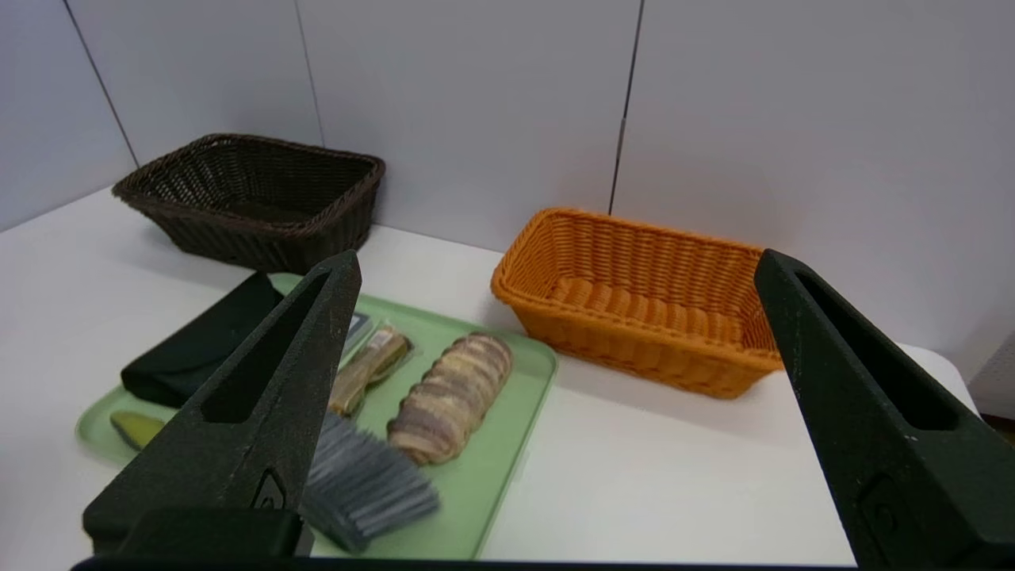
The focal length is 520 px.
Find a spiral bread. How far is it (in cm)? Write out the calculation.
Location: (446, 405)
Edges: (422, 377), (482, 417)
Size in pixels = √((482 - 422)² + (417 - 377)²) = 72 px
Physical size ≈ 6.3 cm
Distance = focal length · physical size / size in pixels = 520 · 6.3 / 72 = 45.5 cm
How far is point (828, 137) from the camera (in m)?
0.480
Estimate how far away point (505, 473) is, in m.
0.430
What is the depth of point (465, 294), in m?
0.625
